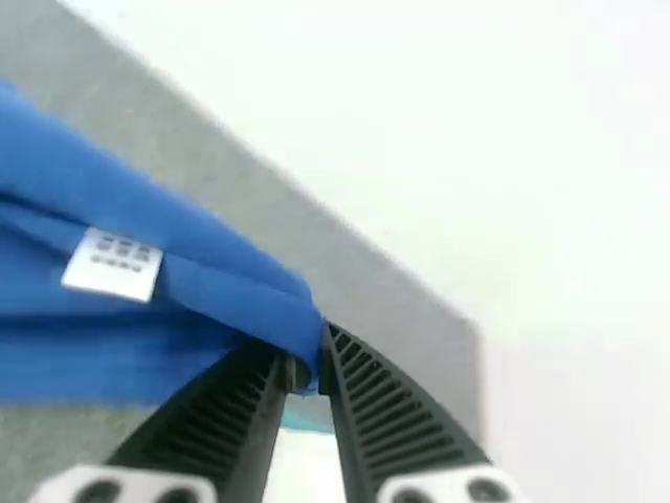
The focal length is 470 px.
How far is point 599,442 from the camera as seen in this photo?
535 mm

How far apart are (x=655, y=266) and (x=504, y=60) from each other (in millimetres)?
315

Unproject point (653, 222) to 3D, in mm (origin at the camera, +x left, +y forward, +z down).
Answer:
(-360, 551, -34)

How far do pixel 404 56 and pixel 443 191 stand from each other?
0.558 feet

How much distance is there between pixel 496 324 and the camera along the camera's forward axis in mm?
714

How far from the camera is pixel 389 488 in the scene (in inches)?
2.88

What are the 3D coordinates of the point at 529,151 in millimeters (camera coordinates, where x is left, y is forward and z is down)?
(-206, 529, -112)

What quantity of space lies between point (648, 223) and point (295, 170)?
16.89 inches

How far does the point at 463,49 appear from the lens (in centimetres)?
47.6

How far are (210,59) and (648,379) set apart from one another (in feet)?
2.01

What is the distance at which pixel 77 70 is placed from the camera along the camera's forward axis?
0.47 metres

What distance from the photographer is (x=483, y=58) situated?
477 millimetres

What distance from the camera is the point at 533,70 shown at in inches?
18.70

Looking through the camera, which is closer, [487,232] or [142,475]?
[142,475]

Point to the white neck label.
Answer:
(113,262)

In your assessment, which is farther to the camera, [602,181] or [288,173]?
[288,173]

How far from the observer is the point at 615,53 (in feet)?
1.49

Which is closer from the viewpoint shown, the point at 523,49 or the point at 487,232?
the point at 523,49
